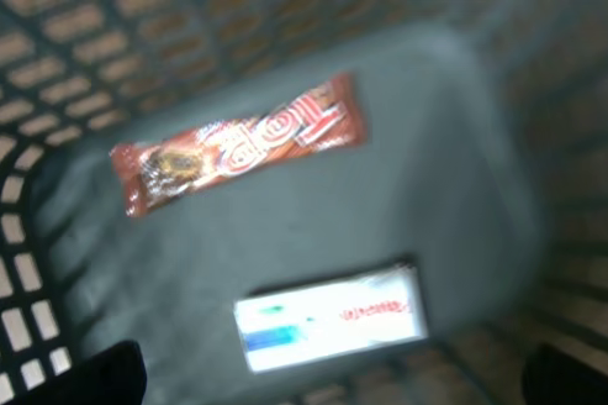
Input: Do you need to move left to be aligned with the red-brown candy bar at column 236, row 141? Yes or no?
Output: yes
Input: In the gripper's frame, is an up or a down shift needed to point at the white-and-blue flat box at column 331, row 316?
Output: down
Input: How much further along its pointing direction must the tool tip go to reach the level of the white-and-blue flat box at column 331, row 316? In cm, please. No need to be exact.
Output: 16cm
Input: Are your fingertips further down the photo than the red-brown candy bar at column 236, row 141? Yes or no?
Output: yes
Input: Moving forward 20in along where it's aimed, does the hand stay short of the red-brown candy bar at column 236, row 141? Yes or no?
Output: no
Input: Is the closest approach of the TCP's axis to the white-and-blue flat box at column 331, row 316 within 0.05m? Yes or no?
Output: no
